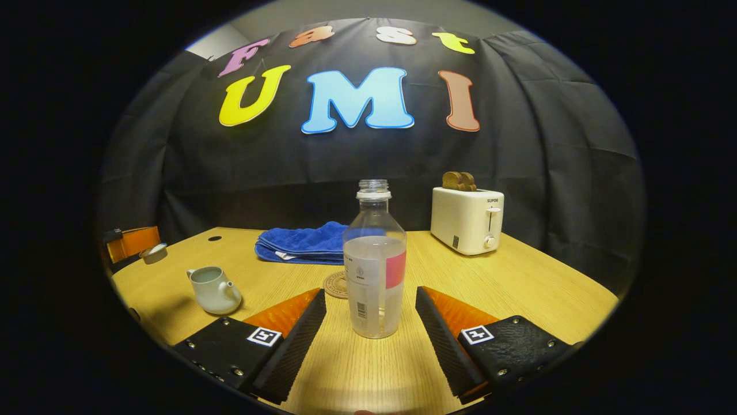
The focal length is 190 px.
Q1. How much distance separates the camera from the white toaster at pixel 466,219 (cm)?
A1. 35.7 cm

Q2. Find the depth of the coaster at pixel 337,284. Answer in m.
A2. 0.279 m

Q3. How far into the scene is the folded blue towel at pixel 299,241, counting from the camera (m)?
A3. 0.435 m

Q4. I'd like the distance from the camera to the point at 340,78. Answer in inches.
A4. 18.6 in

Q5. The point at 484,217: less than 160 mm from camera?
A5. No

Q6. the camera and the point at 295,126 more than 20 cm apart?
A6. Yes

